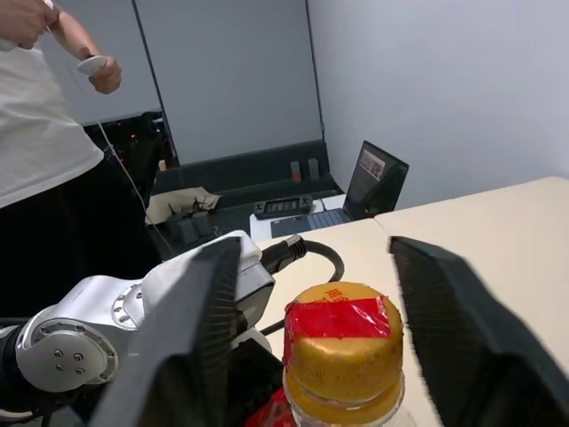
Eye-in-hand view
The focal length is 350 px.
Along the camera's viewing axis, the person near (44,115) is 79.2 cm out.
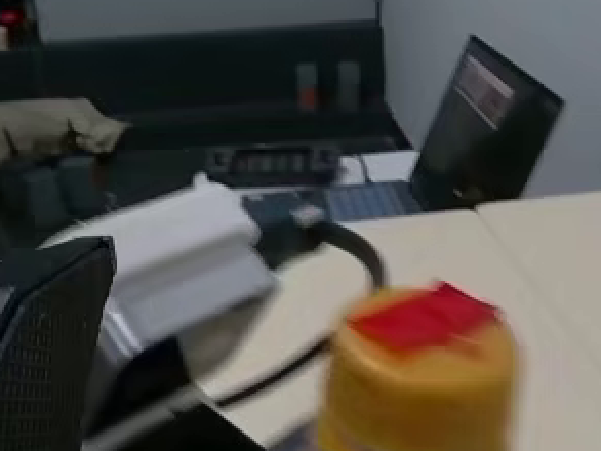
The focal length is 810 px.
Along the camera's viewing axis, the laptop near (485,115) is 93.9 cm out.
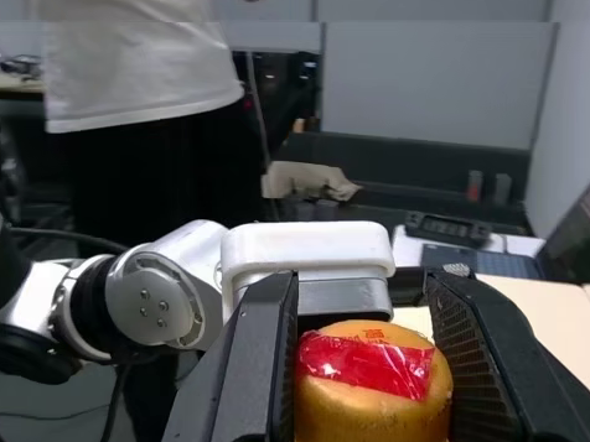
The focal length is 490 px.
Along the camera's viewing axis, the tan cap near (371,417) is 7.5 cm out.
